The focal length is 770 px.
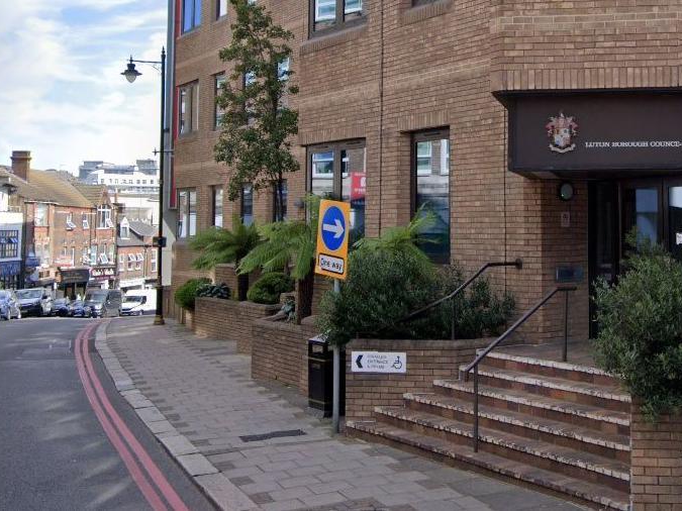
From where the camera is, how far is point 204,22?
25881 mm

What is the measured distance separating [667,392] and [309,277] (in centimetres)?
789

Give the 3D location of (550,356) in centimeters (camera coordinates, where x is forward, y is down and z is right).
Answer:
(893, 118, 244)

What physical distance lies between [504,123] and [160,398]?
22.5 feet

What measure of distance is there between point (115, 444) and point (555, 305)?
5.92 meters

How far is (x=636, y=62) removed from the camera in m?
8.79

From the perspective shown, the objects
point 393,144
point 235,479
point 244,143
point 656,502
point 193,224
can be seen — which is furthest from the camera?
point 193,224

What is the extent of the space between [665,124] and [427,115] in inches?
148

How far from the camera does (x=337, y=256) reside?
9391 mm

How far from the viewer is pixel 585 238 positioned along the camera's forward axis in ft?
34.2

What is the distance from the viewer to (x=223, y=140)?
17365 millimetres

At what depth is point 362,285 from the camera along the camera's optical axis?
9826 millimetres

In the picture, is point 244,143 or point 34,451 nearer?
point 34,451

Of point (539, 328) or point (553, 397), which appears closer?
point (553, 397)

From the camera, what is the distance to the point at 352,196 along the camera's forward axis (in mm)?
13772

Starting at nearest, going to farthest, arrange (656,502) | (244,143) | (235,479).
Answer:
(656,502)
(235,479)
(244,143)

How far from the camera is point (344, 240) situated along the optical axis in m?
9.37

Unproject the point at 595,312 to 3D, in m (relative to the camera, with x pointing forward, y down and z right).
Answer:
(10.37, 0.77, 3.45)

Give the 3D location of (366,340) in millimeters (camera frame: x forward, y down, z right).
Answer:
(9279, 1033, 306)

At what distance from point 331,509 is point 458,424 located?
2.12 meters

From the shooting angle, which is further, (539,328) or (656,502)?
(539,328)

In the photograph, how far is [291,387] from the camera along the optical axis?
1265 cm

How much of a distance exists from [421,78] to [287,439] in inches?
231
